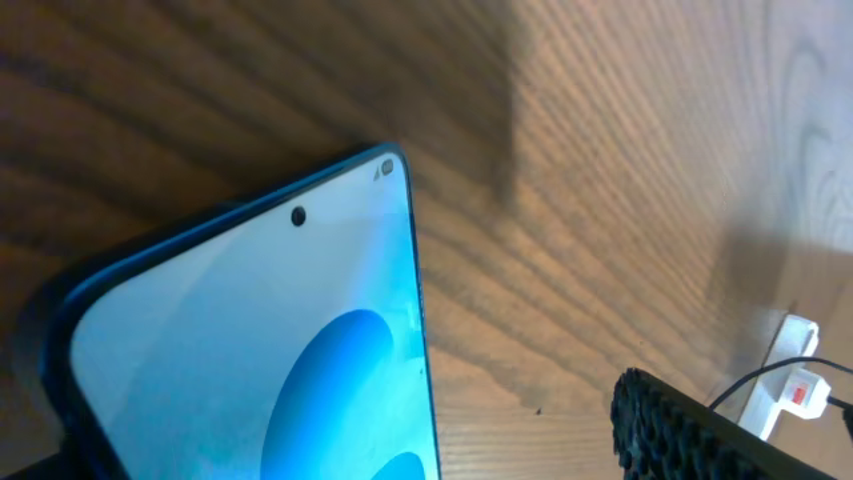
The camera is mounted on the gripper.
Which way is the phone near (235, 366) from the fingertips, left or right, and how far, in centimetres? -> The off-center distance of the phone near (235, 366) from the gripper centerline is 3.3 centimetres left.
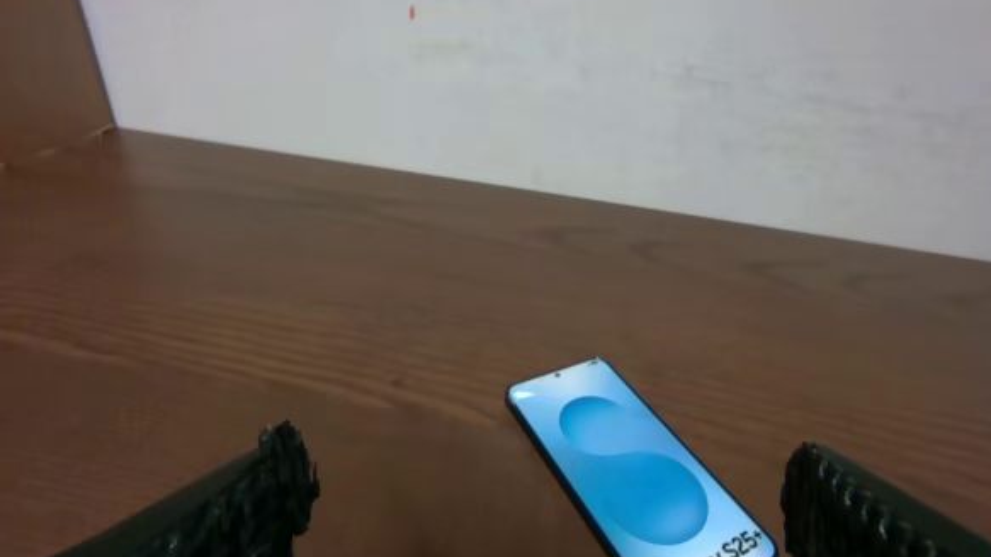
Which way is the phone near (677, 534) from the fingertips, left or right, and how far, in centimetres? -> The off-center distance of the phone near (677, 534) from the gripper centerline is 6.2 centimetres right.
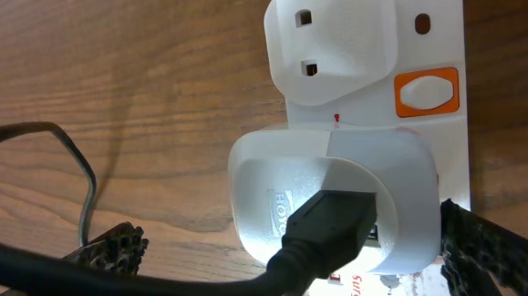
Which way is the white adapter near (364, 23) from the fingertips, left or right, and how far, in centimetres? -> The off-center distance of the white adapter near (364, 23) from the gripper centerline is 3.0 centimetres right.
